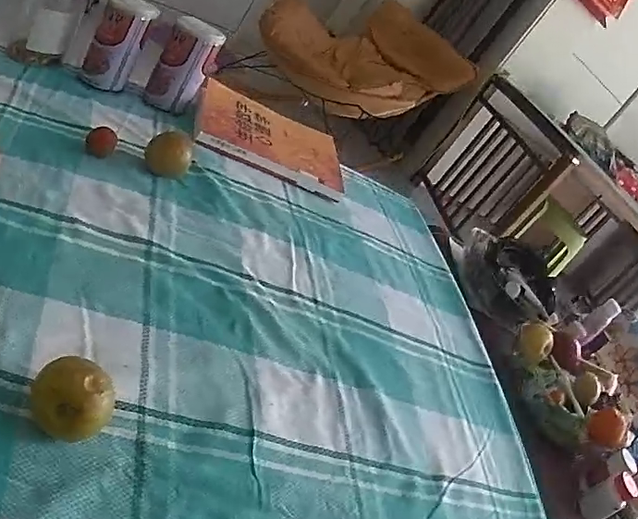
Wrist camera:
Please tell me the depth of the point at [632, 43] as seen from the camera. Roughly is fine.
I'd estimate 244 centimeters.

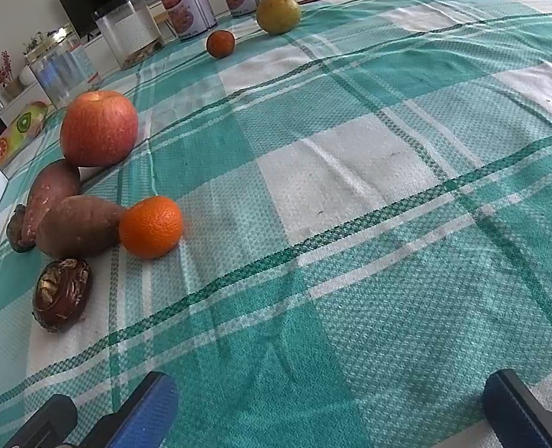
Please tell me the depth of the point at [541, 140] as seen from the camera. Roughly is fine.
I'd estimate 15 centimeters.

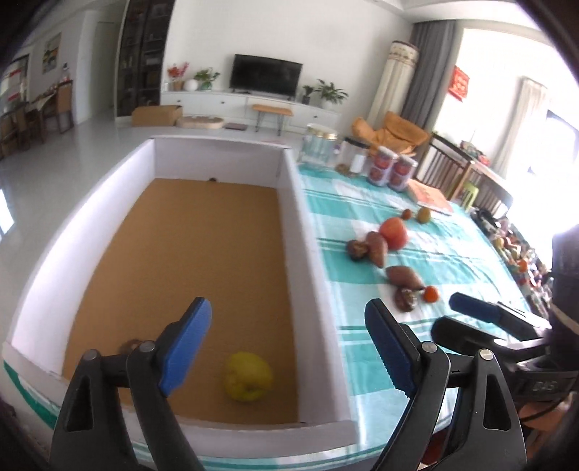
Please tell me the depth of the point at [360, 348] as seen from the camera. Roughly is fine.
I'd estimate 26 centimeters.

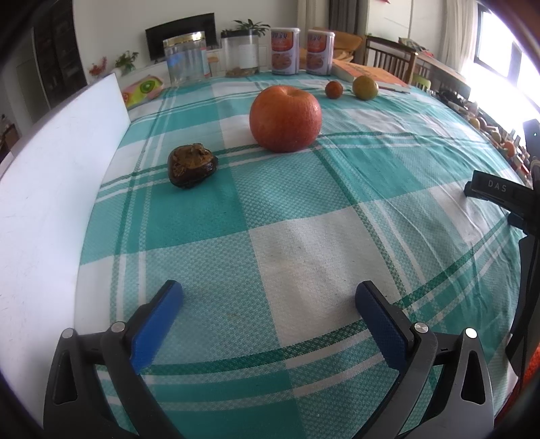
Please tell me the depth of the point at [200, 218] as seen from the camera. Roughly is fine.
I'd estimate 14 centimeters.

